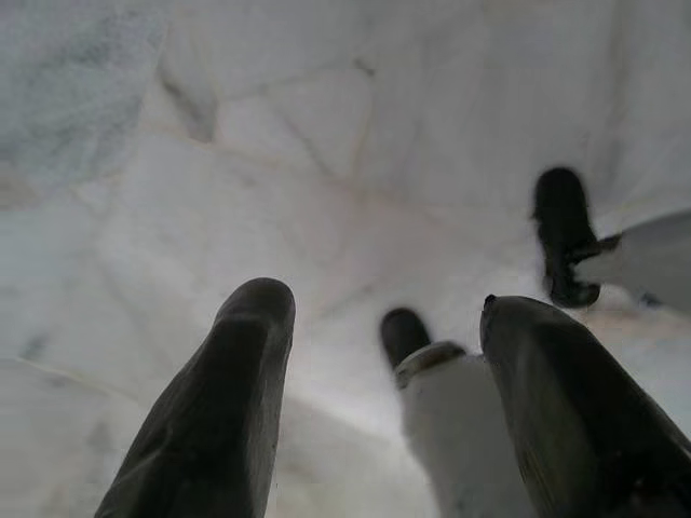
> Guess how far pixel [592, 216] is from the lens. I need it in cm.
about 61.7cm
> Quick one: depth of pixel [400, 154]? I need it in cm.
about 60.3cm
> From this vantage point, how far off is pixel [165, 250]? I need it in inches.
about 24.1in
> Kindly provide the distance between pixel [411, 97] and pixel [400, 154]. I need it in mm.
about 79mm
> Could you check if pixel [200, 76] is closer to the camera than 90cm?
yes
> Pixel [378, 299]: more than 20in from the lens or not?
yes
